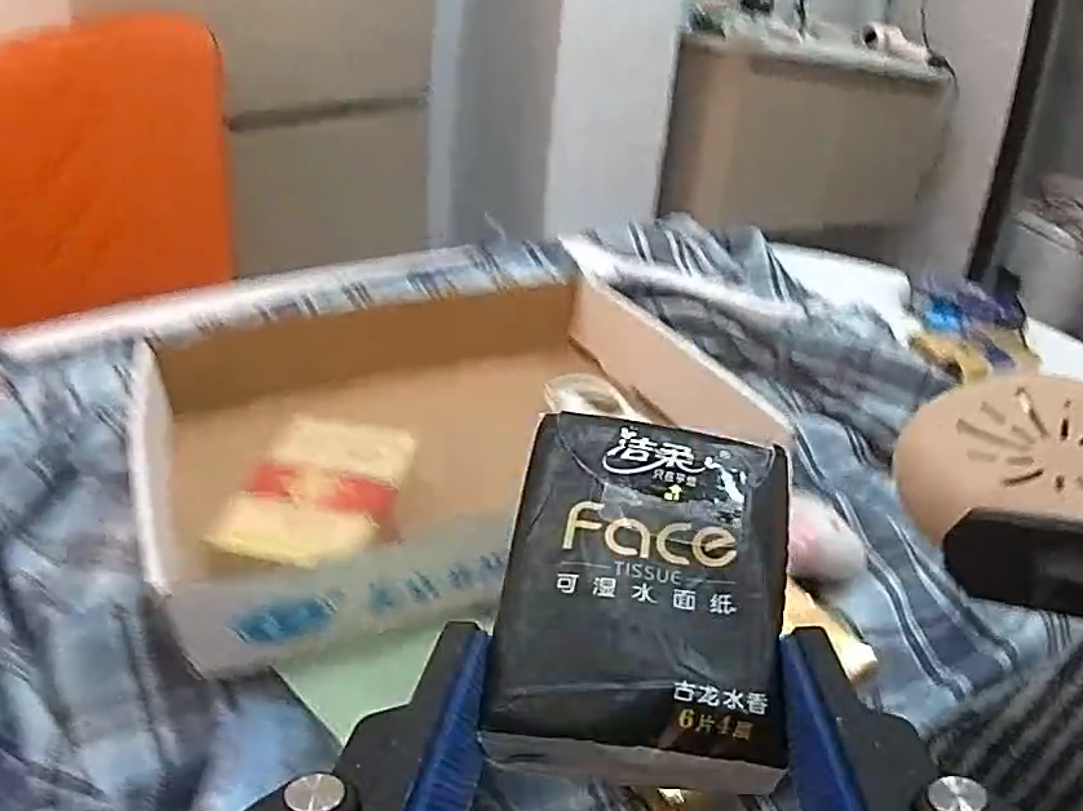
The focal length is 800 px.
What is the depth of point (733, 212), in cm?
160.2
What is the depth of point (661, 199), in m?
1.63
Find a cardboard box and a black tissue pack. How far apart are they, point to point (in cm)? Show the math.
Cardboard box: at (452, 373), depth: about 40.7 cm
Black tissue pack: at (646, 559), depth: about 12.3 cm
Offset across the image: about 10.7 cm
Depth offset = 40.7 - 12.3 = 28.4 cm
Total distance = sqrt(offset across the image^2 + depth offset^2) = sqrt(10.7^2 + 28.4^2) = 30.3 cm
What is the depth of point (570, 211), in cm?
140.3
